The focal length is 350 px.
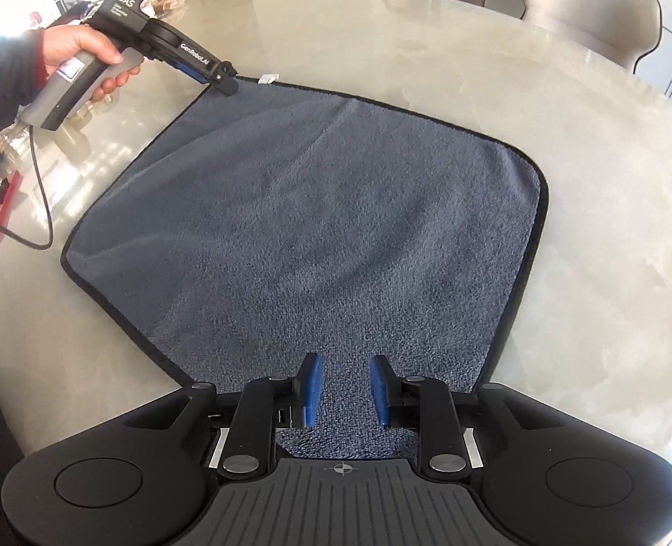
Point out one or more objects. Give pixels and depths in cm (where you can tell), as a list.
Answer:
- black cable [46,202]
- grey-blue towel [324,217]: 23.9 cm

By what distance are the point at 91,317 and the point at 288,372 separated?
17.8cm

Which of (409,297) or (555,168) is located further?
(555,168)

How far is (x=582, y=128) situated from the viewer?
27.5cm

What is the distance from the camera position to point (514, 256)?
213 millimetres

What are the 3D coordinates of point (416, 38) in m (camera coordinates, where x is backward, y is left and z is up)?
(-0.376, -0.103, 0.309)

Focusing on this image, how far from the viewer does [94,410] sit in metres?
0.200

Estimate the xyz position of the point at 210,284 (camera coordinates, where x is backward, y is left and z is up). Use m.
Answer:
(-0.224, 0.084, -0.007)

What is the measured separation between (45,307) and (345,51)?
433 millimetres

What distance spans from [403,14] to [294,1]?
0.719 feet

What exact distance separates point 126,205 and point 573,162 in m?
0.407

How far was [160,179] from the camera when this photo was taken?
11.07 inches

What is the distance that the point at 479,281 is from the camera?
207 mm

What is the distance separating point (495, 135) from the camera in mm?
276

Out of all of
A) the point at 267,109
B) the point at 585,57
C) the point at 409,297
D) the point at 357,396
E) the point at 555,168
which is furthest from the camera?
the point at 585,57

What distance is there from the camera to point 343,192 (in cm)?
24.8

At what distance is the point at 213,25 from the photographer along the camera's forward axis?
0.491m

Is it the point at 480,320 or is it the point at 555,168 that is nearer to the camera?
the point at 480,320
